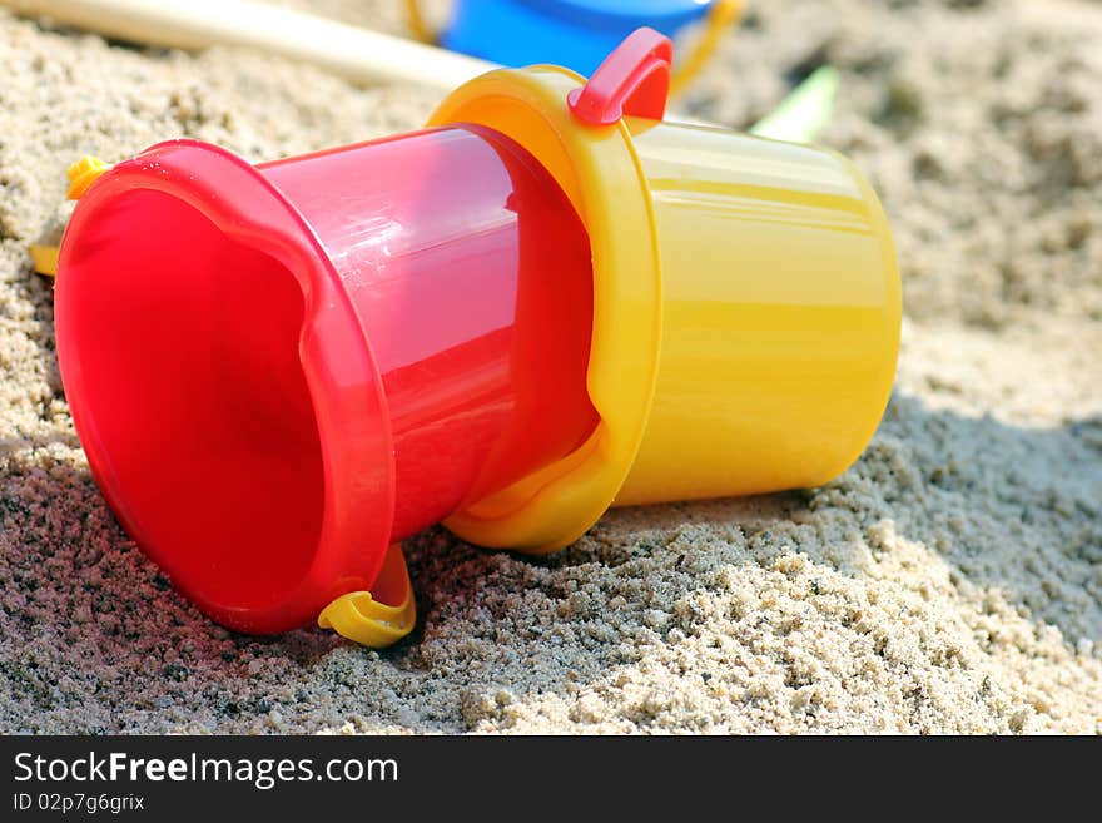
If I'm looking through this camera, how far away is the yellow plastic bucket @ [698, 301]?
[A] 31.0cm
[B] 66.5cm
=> [B] 66.5cm
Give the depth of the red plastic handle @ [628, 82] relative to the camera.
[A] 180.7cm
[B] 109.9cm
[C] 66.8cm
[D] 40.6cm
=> [C] 66.8cm
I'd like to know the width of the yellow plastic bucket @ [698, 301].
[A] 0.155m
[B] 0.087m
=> [A] 0.155m
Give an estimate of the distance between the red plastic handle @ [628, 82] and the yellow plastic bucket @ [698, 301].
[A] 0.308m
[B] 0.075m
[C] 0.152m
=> [B] 0.075m
